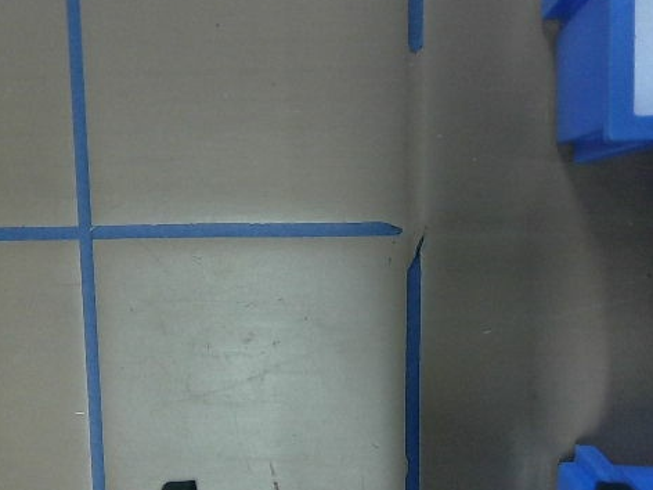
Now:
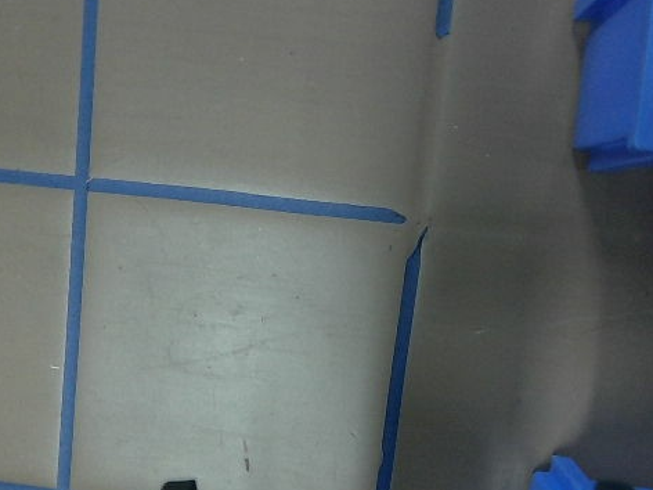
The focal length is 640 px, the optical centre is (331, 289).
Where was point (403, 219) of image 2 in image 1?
[399, 230]
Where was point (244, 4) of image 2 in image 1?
[222, 43]
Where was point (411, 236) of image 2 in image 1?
[409, 246]
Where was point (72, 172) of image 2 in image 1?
[75, 222]
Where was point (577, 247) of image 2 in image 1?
[573, 237]
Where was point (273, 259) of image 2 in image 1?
[278, 284]
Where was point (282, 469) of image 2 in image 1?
[311, 488]
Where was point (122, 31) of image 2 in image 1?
[108, 83]
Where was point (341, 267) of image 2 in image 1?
[344, 285]
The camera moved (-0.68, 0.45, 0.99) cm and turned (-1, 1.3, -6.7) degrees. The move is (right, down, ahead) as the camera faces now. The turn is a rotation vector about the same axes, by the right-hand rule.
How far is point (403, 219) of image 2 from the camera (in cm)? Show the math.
Match in image 1: (399, 230)
Lens distortion: small
Without the rotation = (399, 230) rotated by (1, -1.3, 6.7) degrees = (392, 226)
Shift in x = 392 − 403 = -11 px
Pixels from centre = 392 − 331 = 61 px
Depth = (focal length × move right − pixels from centre × move ahead) / shift = (640 × (-0.68) − 61 × 0.99) / (-11) = (-435.2 − 60.39) / (-11) = -495.59 / (-11) = 45.1 cm
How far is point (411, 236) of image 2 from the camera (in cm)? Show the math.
Match in image 1: (409, 246)
Lens distortion: small
Without the rotation = (409, 246) rotated by (1, -1.3, 6.7) degrees = (400, 243)
Shift in x = 400 − 411 = -11 px
Pixels from centre = 400 − 331 = 69 px
Depth = (focal length × move right − pixels from centre × move ahead) / shift = (640 × (-0.68) − 69 × 0.99) / (-11) = (-435.2 − 68.31) / (-11) = -503.51 / (-11) = 45.8 cm
